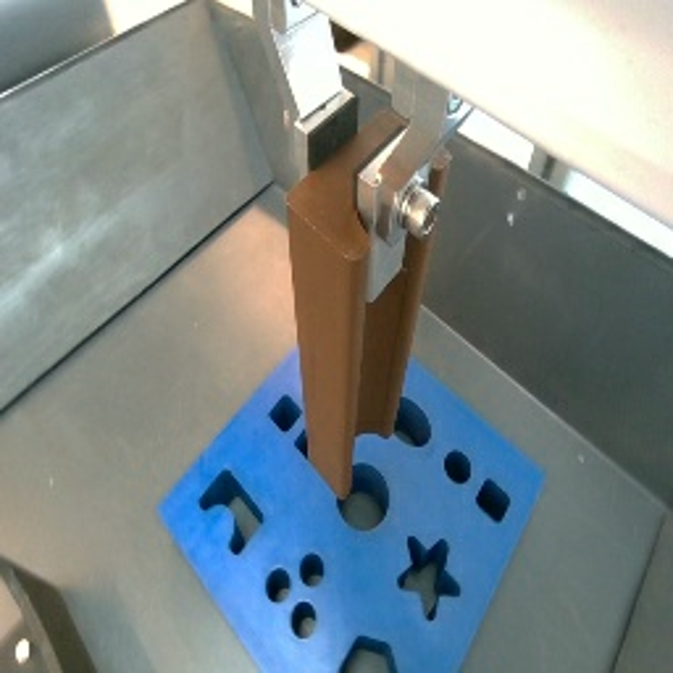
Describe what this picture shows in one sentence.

A metal gripper holds a long brown channel-shaped piece above a blue board with variously shaped cutouts, inside a grey metal bin.

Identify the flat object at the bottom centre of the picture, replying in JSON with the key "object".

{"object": "blue board with shaped cutouts"}

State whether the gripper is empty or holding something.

Holding something

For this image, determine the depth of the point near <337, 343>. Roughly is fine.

15 cm.

